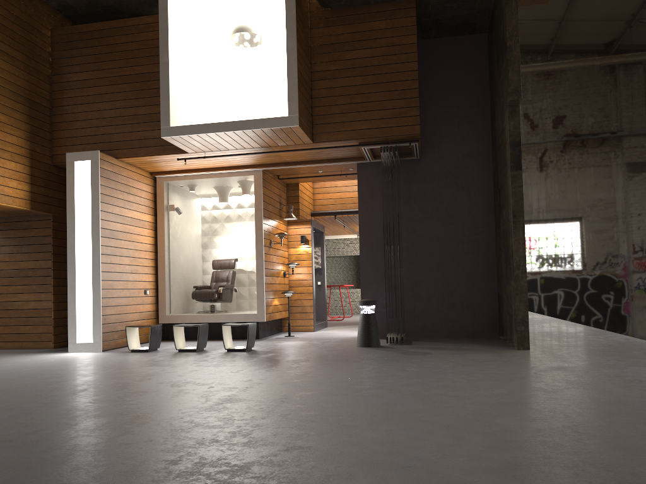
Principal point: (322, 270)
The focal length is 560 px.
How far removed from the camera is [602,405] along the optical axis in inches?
150

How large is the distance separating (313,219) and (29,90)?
6186mm

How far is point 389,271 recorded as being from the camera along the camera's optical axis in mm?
8502

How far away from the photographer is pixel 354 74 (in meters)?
8.33

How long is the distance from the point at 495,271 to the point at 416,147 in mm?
2470

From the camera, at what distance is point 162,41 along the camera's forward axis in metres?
7.93

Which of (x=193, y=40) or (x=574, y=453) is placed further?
(x=193, y=40)

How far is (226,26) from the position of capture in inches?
377

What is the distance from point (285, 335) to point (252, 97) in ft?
14.4

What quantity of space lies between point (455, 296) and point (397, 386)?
4810 mm

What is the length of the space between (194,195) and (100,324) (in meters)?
3.98

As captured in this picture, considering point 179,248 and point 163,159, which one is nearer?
point 163,159

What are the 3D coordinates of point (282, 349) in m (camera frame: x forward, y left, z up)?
(8.12, 0.59, -1.16)

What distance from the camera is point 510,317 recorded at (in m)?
7.74

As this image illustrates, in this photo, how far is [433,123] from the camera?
31.1ft

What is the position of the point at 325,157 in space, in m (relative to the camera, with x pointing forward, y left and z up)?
(9.37, -0.04, 1.88)

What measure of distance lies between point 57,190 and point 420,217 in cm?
613

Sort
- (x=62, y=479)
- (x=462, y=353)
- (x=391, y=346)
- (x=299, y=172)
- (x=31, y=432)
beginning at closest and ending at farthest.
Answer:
1. (x=62, y=479)
2. (x=31, y=432)
3. (x=462, y=353)
4. (x=391, y=346)
5. (x=299, y=172)

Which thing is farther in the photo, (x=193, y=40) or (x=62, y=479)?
(x=193, y=40)

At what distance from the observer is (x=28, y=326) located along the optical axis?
926 cm

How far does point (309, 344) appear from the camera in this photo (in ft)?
28.8

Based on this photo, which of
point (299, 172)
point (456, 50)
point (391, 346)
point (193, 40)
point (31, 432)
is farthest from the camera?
point (299, 172)

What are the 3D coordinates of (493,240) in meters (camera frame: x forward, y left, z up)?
(9.23, -2.81, 0.49)
